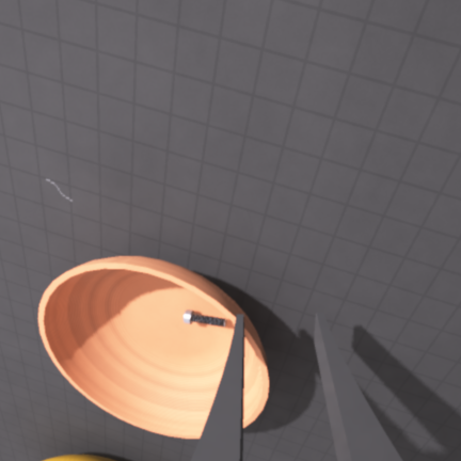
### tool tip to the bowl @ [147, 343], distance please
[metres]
0.108 metres

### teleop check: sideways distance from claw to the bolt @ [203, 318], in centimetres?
3.8 centimetres to the left

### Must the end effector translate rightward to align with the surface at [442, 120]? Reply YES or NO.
YES

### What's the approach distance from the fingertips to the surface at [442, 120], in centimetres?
1.6 centimetres

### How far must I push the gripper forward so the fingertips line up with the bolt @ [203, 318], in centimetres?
3.3 centimetres

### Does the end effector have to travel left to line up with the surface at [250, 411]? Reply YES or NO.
YES

